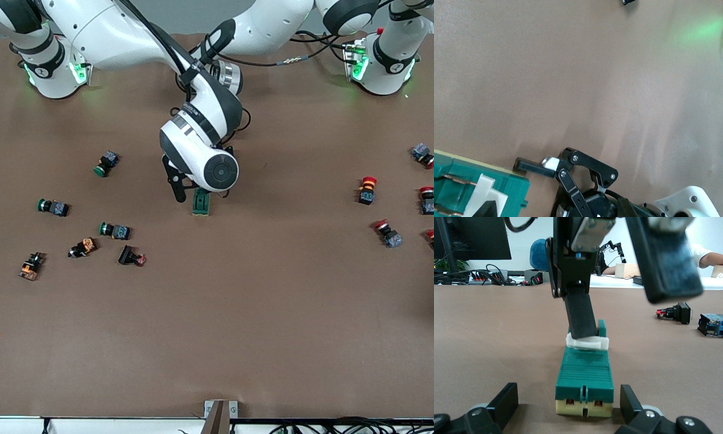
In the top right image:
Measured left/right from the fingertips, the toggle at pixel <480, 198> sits 55 millimetres left.
